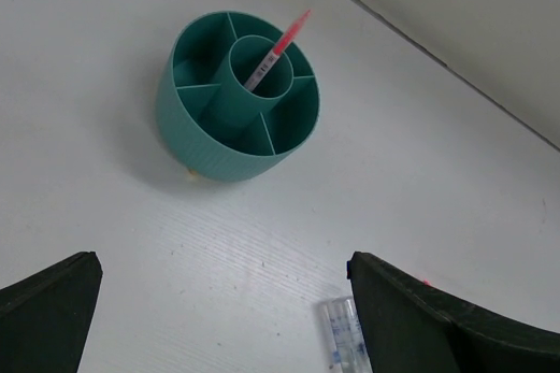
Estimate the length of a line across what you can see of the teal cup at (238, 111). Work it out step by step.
Physical span ≈ 16.1 cm
Endpoints: (238, 12), (238, 181)
Span in pixels = 181 - 12 = 169 px
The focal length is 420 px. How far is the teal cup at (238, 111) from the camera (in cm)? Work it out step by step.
Distance = focal length × physical span / span in pixels = 420 × 16.1 / 169 = 40.0 cm
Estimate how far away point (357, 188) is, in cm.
52.1
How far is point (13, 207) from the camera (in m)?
0.366
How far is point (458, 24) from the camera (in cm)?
61.6
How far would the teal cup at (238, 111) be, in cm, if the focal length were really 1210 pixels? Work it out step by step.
Distance = focal length × physical span / span in pixels = 1210 × 16.1 / 169 = 115.3 cm
